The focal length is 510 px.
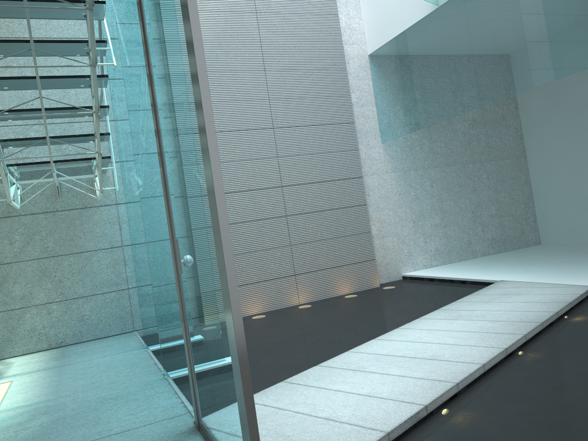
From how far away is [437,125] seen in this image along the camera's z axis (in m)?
6.43

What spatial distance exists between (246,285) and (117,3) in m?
2.95

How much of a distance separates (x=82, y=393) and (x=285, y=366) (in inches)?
46.8

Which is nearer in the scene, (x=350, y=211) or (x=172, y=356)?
(x=172, y=356)

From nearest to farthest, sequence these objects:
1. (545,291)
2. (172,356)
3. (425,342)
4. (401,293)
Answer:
(172,356), (425,342), (545,291), (401,293)

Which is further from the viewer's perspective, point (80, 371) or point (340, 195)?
point (340, 195)

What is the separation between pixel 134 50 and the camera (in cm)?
256

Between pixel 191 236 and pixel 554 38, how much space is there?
3.36m

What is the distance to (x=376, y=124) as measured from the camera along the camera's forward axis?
19.9 ft

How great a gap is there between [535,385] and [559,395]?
0.50ft

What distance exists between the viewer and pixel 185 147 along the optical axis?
1.74 metres

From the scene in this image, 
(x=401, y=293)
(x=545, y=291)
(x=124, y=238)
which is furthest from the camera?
(x=401, y=293)

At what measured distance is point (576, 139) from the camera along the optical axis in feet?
20.6

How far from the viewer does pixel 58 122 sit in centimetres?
470

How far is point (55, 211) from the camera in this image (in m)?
4.63

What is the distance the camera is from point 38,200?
15.0 feet

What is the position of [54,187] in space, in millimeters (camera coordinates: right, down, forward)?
(-2183, -140, 4635)

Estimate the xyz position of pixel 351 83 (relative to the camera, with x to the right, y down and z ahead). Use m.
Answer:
(0.67, -1.40, 5.99)

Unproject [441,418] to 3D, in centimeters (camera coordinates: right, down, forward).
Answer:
(59, 86, 203)

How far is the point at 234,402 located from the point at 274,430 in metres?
0.56

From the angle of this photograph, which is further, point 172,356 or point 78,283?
point 78,283

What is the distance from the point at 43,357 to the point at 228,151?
96.9 inches

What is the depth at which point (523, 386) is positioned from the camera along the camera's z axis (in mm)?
2237
